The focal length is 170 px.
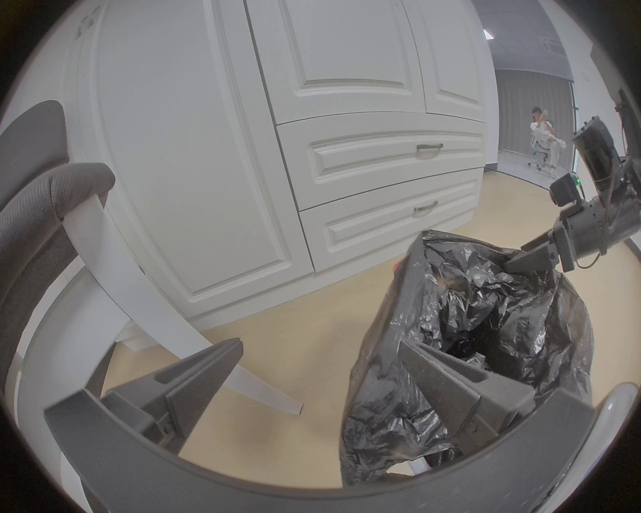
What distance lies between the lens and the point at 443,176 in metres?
0.456

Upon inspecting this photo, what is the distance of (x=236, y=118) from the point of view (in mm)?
239

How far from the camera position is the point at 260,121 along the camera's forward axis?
25.6 centimetres

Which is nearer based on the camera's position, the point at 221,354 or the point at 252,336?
the point at 221,354

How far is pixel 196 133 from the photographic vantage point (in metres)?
0.226

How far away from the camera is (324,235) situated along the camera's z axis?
431 millimetres

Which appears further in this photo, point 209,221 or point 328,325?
point 328,325

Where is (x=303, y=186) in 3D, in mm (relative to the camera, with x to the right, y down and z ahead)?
(-34, -149, 349)

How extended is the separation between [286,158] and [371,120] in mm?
208

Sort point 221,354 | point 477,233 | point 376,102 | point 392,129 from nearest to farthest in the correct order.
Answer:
1. point 221,354
2. point 376,102
3. point 392,129
4. point 477,233

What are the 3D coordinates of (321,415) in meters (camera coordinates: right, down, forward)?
(0.003, 0.307, 0.261)

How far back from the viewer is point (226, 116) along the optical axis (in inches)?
9.09

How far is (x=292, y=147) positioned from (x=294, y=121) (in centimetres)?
5.2

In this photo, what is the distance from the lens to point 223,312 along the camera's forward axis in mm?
458

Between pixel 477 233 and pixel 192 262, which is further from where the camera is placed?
pixel 477 233

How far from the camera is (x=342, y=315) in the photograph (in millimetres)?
448

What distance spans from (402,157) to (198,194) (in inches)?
18.75

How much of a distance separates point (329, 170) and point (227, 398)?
57.1 centimetres

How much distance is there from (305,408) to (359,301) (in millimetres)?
300

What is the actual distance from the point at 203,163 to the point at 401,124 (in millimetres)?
443

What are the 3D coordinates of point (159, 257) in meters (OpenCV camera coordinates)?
(-0.367, 0.000, 0.309)

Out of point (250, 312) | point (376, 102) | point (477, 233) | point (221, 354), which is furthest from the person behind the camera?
point (477, 233)

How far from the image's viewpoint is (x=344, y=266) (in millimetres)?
519
